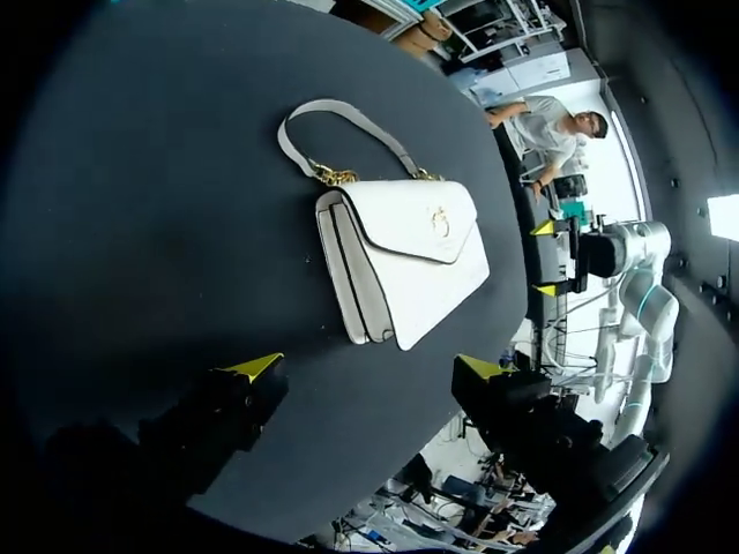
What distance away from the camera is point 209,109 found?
0.134 m

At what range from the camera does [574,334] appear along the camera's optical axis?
3437 millimetres

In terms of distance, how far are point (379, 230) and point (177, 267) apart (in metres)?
0.145

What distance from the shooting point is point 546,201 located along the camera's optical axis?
1533 mm

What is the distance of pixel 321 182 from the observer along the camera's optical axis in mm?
206

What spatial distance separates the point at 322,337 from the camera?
0.653 feet

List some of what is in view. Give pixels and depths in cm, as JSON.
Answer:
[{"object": "small gold clasp", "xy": [439, 221], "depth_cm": 22.4}]

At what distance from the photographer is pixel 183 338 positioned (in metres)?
0.126

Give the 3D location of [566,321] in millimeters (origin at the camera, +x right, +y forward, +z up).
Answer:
(3894, 3602, -926)

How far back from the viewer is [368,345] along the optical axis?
23.1cm

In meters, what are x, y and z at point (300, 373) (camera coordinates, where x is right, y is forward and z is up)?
(-0.056, 0.183, -0.081)

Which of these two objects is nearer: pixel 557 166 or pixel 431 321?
pixel 431 321

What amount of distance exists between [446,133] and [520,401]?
45.3cm

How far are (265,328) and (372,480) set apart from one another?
23.4cm

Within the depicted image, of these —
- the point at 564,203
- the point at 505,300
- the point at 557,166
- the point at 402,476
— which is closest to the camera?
the point at 505,300

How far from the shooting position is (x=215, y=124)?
0.140 meters

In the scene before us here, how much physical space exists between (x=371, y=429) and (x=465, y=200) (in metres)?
0.287

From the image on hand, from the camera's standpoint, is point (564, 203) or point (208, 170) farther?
point (564, 203)
